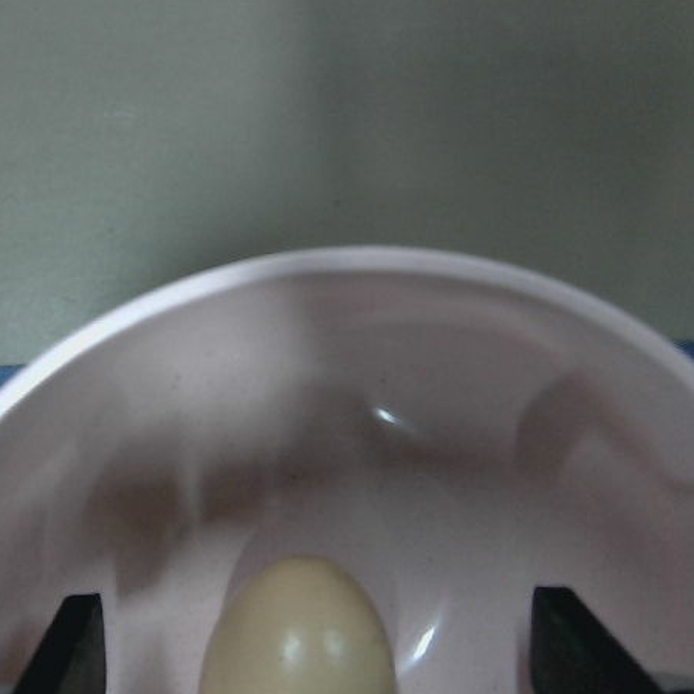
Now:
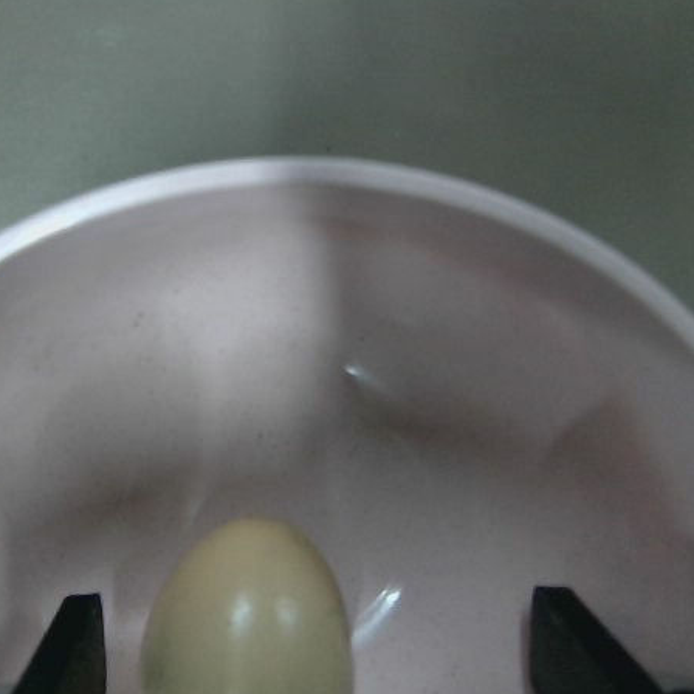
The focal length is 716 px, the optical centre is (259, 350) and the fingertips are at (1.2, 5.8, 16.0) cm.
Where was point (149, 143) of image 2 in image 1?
[169, 212]
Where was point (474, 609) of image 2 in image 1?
[510, 626]
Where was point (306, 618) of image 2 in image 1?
[352, 648]
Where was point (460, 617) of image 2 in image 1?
[497, 634]
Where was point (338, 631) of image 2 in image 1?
[382, 657]
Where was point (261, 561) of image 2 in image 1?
[306, 598]
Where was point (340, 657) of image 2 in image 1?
[385, 682]
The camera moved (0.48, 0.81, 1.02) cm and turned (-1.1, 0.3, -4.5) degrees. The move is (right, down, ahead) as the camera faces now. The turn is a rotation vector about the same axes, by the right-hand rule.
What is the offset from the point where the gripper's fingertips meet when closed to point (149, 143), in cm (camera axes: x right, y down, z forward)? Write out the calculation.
Same point in image 1: (169, 212)
Lens distortion: small
With the camera's turn undone = (169, 212) rotated by (1.1, -0.3, 4.5) degrees = (177, 191)
Disparity in y = 191 - 143 = 48 px
Pixels from centre = 191 - 350 = -159 px
Depth = (focal length * move down - pixels from centre * move ahead) / disparity = (716 * 0.81 - (-159) * 1.02) / 48 = (579.96 - (-162.18)) / 48 = 742.14 / 48 = 15.5 cm
Right of the camera = (x - centre x) * depth / focal length = (149 - 259) * 15.5 / 716 = -2.4 cm
Down from the camera = (y - centre y) * depth / focal length = (143 - 350) * 15.5 / 716 = -4.5 cm
From the fingertips = (right, down, depth) - fingertips = (-2.4, -4.5, 15.5) - (1.2, 5.8, 16.0) = (-3.6, -10.3, -0.5) cm
Between the fingers? no
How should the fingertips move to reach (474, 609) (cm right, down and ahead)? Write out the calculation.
Same point in image 1: (510, 626)
Lens distortion: small
With the camera's turn undone = (510, 626) rotated by (1.1, -0.3, 4.5) degrees = (482, 628)
Disparity in y = 628 - 609 = 19 px
Pixels from centre = 628 - 350 = 278 px
Depth = (focal length * move down - pixels from centre * move ahead) / disparity = (716 * 0.81 - 278 * 1.02) / 19 = (579.96 - 283.56) / 19 = 296.4 / 19 = 15.6 cm
Right of the camera = (x - centre x) * depth / focal length = (474 - 259) * 15.6 / 716 = 4.7 cm
Down from the camera = (y - centre y) * depth / focal length = (609 - 350) * 15.6 / 716 = 5.6 cm
From the fingertips = (right, down, depth) - fingertips = (4.7, 5.6, 15.6) - (1.2, 5.8, 16.0) = (3.5, -0.2, -0.4) cm
Between the fingers? maybe
